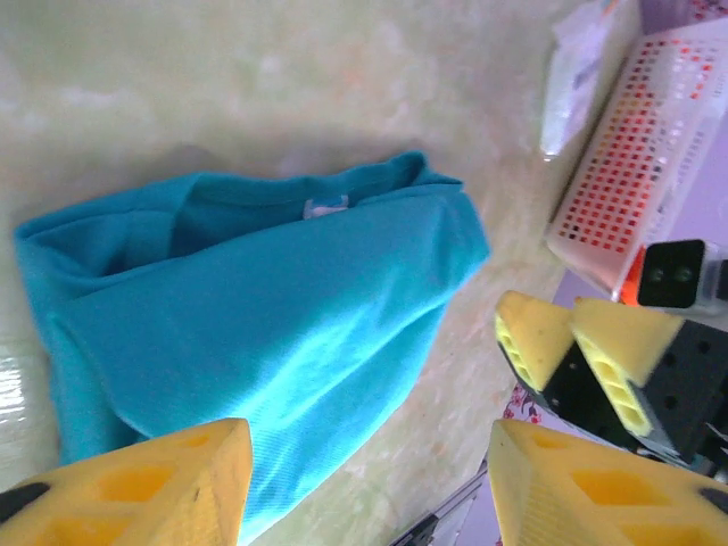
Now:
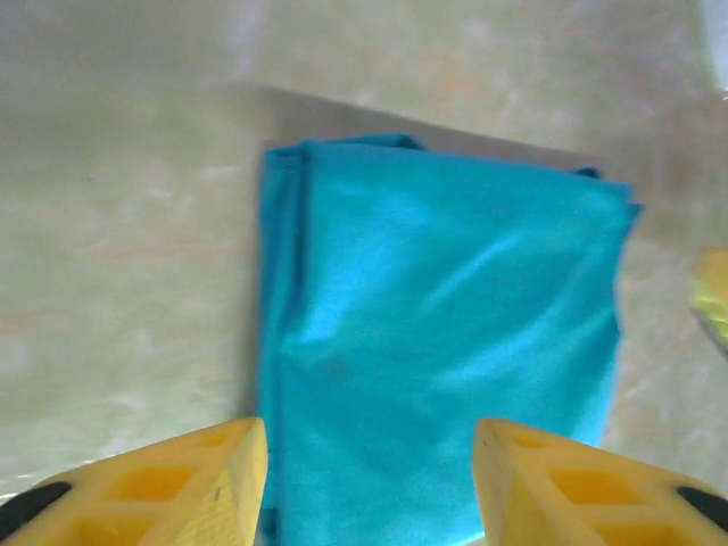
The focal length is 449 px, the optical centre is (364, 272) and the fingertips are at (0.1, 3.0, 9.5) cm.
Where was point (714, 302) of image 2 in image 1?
[507, 336]
